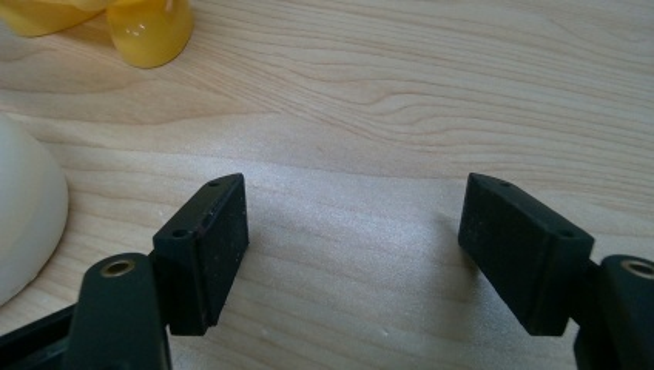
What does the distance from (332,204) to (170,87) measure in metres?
0.084

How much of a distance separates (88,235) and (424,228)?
10.7 centimetres

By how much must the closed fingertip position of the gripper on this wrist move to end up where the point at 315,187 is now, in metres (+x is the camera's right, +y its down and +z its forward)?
(-0.013, -0.006, 0.001)

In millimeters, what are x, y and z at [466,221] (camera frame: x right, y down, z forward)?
(39, 10, 92)

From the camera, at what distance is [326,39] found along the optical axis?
15.0cm

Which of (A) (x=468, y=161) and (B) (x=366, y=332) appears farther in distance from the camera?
(A) (x=468, y=161)

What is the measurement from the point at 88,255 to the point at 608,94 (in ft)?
0.654

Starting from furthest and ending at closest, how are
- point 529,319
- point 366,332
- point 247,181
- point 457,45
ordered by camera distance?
point 457,45 → point 247,181 → point 366,332 → point 529,319

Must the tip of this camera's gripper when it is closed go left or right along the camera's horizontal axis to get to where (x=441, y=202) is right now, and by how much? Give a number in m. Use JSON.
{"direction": "right", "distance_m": 0.030}

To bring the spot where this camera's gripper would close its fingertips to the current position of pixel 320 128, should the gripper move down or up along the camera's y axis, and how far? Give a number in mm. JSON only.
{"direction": "up", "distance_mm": 27}

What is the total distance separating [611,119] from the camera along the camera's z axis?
0.129 metres

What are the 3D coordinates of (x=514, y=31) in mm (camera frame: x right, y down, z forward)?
(86, -70, 153)

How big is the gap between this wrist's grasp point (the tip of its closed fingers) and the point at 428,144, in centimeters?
3.7

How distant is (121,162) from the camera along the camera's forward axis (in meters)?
0.119

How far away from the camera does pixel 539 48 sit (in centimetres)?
14.8

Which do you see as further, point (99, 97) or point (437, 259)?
point (99, 97)

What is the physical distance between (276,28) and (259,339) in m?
0.130

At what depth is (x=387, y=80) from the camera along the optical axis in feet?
0.451

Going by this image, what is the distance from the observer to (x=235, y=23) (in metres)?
0.155

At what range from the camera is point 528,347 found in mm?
90

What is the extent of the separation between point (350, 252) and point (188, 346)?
0.171ft

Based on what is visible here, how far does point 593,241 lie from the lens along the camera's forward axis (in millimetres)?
60

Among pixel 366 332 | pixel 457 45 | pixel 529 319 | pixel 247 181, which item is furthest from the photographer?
pixel 457 45

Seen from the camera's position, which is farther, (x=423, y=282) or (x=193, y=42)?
(x=193, y=42)

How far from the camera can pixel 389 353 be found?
0.090 m

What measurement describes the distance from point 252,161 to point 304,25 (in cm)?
7.6

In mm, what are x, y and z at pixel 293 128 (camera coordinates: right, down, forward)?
(-12, -21, 126)
